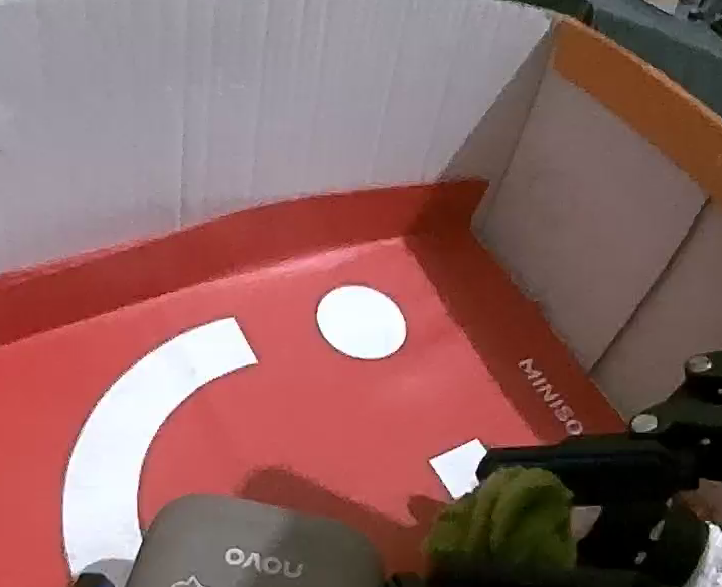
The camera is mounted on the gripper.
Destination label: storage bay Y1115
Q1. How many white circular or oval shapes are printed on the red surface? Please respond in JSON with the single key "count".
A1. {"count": 1}

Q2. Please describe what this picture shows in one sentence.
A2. A black robotic gripper holds a fuzzy green item over the inside of a cardboard box lined with a red sheet bearing white shapes and the word "MINISO", with a grey object marked "novo" in the foreground.

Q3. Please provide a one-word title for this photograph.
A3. Box

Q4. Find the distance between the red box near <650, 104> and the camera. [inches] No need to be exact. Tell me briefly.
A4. Approximately 8 inches.

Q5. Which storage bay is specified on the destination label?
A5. Storage bay Y1115

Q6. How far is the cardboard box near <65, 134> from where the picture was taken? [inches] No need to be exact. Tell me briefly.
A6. That's 6 inches.

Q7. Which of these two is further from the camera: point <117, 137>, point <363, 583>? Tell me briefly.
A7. My answer is point <117, 137>.

